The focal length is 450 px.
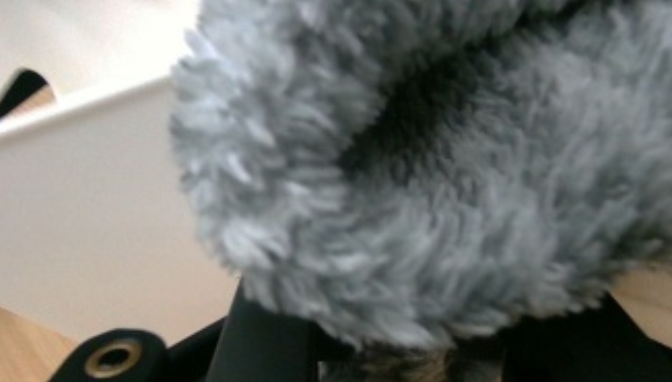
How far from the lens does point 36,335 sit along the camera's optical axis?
0.258 m

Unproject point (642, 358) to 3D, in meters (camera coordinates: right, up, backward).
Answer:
(0.040, -0.022, -0.058)

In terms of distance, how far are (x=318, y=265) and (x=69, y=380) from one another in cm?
3.6

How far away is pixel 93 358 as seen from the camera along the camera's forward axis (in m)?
0.064

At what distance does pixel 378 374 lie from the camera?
0.274ft

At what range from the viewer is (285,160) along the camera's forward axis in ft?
0.190

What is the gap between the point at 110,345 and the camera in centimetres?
6.6

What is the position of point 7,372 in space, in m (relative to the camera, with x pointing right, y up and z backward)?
(-0.178, -0.098, -0.247)

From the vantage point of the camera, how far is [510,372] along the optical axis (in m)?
0.069

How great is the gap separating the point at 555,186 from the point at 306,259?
3.3 cm

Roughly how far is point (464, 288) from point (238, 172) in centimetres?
3.3

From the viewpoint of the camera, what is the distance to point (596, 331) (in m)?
0.063

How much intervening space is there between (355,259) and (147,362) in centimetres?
3.3

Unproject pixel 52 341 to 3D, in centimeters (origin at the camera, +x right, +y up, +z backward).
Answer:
(-15.6, -8.3, -25.1)

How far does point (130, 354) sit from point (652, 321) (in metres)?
0.185

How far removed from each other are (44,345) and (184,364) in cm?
23.3

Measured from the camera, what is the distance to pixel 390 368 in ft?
0.271

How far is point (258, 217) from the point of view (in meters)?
0.059
